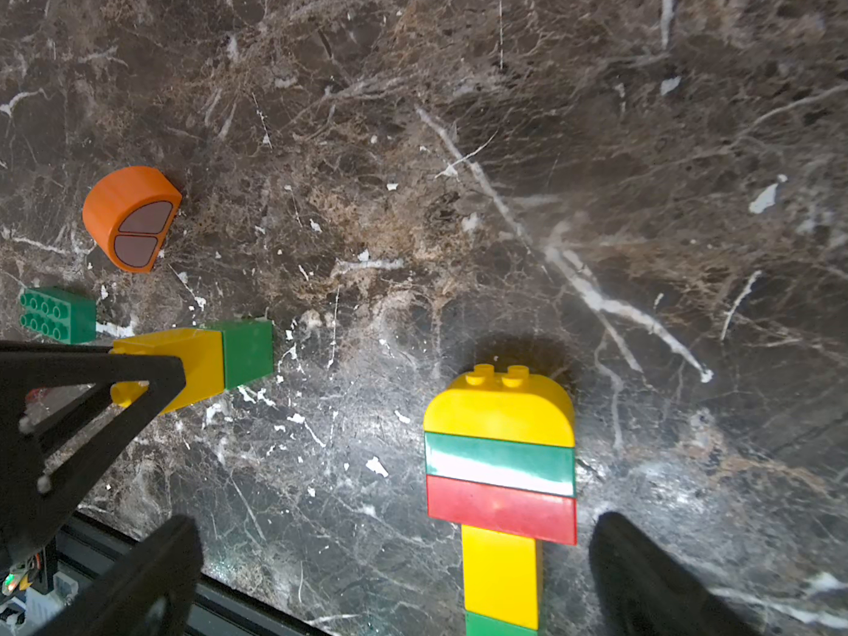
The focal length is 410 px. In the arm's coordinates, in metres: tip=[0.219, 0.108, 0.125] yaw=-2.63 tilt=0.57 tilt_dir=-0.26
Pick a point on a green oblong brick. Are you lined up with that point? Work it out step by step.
Green oblong brick: pixel (537, 468)
Spot straight below the gripper: (483, 415)
Gap right in the image ≈ 0.022 m
Gap up in the image ≈ -0.017 m
Image right, in the arm's axes = (cos(yaw), sin(yaw)) = (cos(-2.63), sin(-2.63)) = (-0.872, -0.490)
Image up, in the arm's axes = (-sin(yaw), cos(yaw)) = (0.490, -0.872)
Move = gap right × image right + gap up × image up = 0.022 × (-0.872, -0.490) + (-0.017) × (0.490, -0.872) = (-0.028, 0.004) m
Goal = tip + move = (0.219, 0.108) + (-0.028, 0.004) = (0.191, 0.112) m
Length of the move = √((-0.028)² + 0.004²) = 0.028 m
Lined up (within 0.02 m)? 0.028 ≥ 0.02, so no
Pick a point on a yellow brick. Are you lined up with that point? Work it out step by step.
Yellow brick: pixel (500, 557)
Spot straight below the gripper: (483, 415)
Gap right in the image ≈ 0.008 m
Gap up in the image ≈ -0.059 m
Image right, in the arm's axes = (cos(yaw), sin(yaw)) = (cos(-2.63), sin(-2.63)) = (-0.872, -0.490)
Image up, in the arm's axes = (-sin(yaw), cos(yaw)) = (0.490, -0.872)
Move = gap right × image right + gap up × image up = 0.008 × (-0.872, -0.490) + (-0.059) × (0.490, -0.872) = (-0.036, 0.048) m
Goal = tip + move = (0.219, 0.108) + (-0.036, 0.048) = (0.183, 0.156) m
Length of the move = √((-0.036)² + 0.048²) = 0.060 m
Lined up (within 0.02 m)? 0.060 ≥ 0.02, so no
